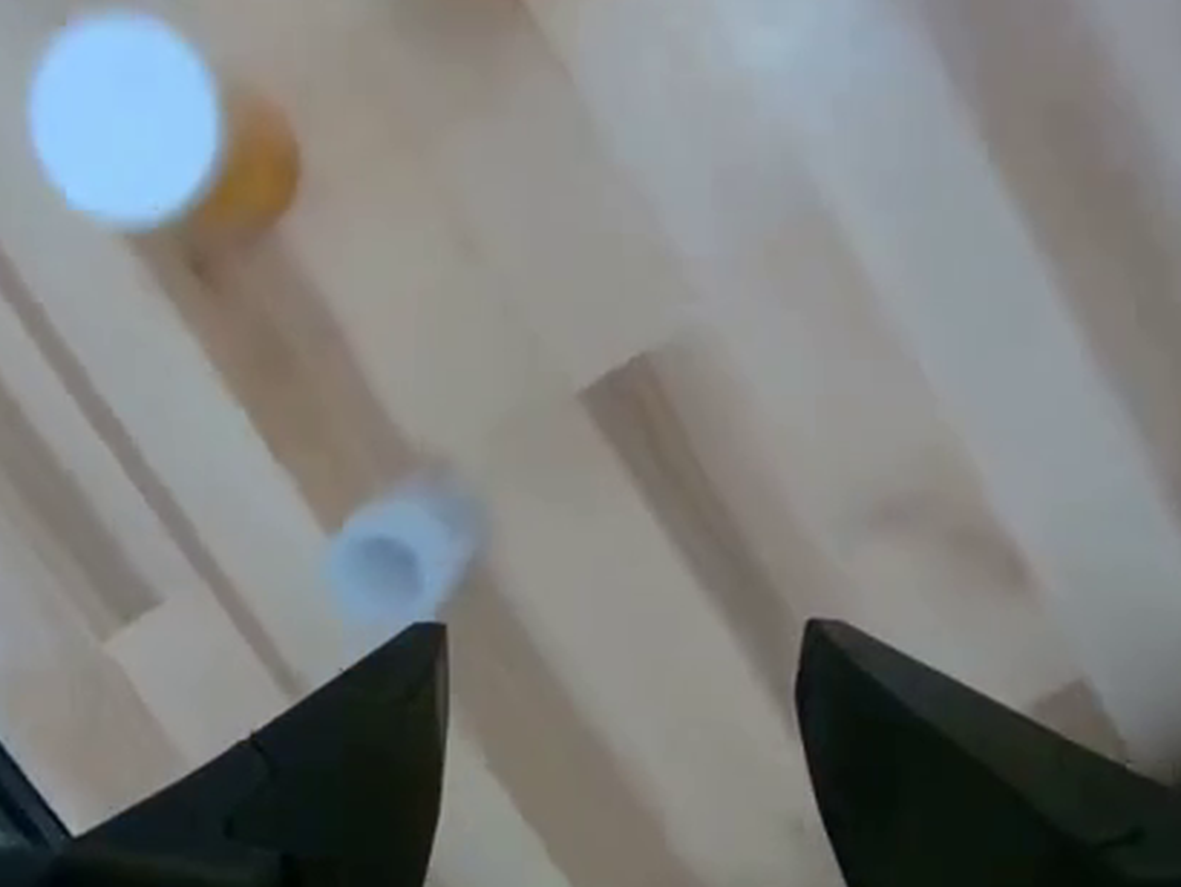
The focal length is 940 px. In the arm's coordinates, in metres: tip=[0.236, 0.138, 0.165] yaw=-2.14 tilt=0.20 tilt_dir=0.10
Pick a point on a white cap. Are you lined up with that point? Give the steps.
White cap: at (128, 113)
Going straight down, the gripper lands at: (647, 450)
Gap right in the image ≈ -0.117 m
Gap up in the image ≈ 0.084 m
Image right, in the arm's axes = (cos(yaw), sin(yaw)) = (cos(-2.14), sin(-2.14)) = (-0.539, -0.842)
Image up, in the arm's axes = (-sin(yaw), cos(yaw)) = (0.842, -0.539)
Move = gap right × image right + gap up × image up = -0.117 × (-0.539, -0.842) + 0.084 × (0.842, -0.539) = (0.134, 0.053) m
Target = tip + move = (0.236, 0.138) + (0.134, 0.053) = (0.370, 0.191) m
Length of the move = √(0.134² + 0.053²) = 0.144 m
Lined up (within 0.02 m)? 0.144 ≥ 0.02, so no
